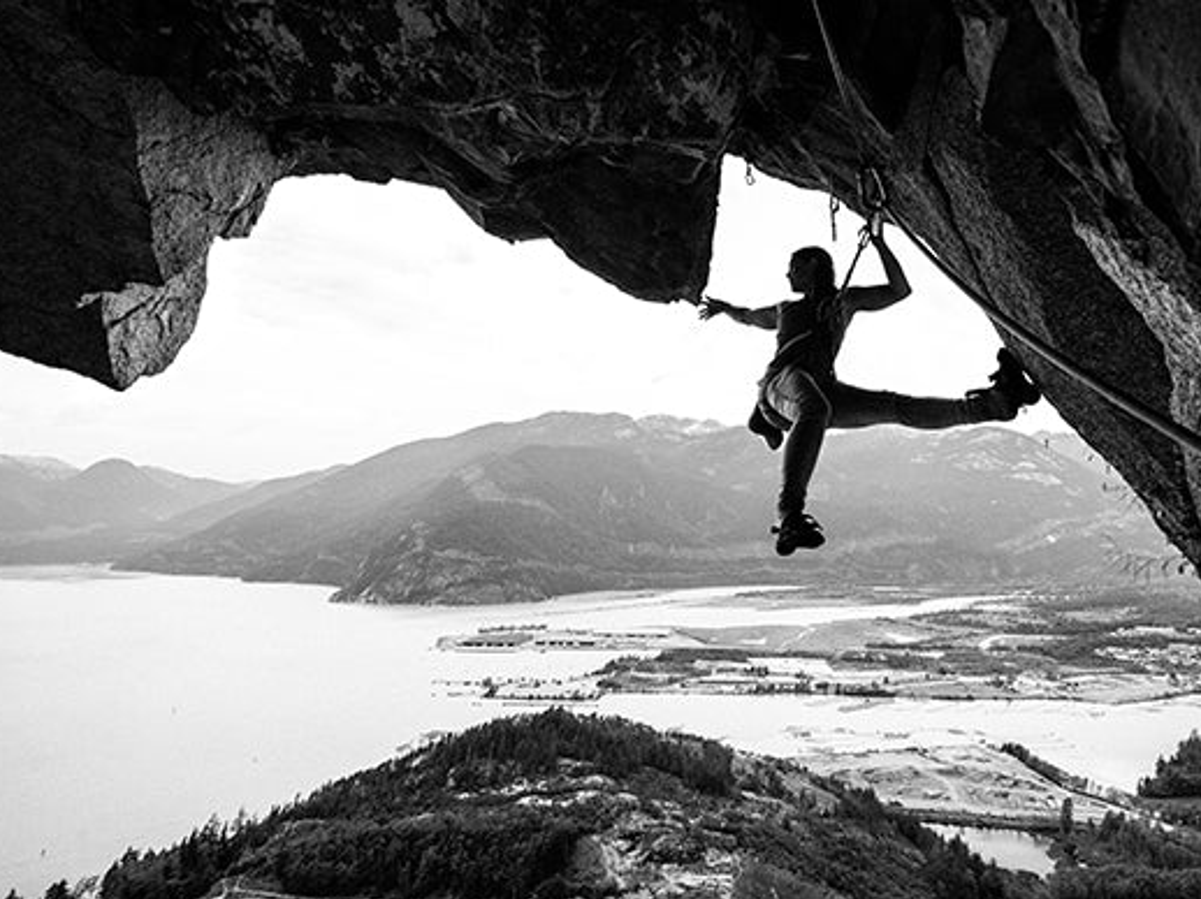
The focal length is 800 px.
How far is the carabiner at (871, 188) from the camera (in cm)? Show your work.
Endpoints: (868, 164), (877, 212)
True span ≈ 23.2 cm
Span in pixels = √((877 − 868)² + (212 − 164)²) = 49 px
Depth = focal length × true span / span in pixels = 800 × 23.2 / 49 = 378.8 cm
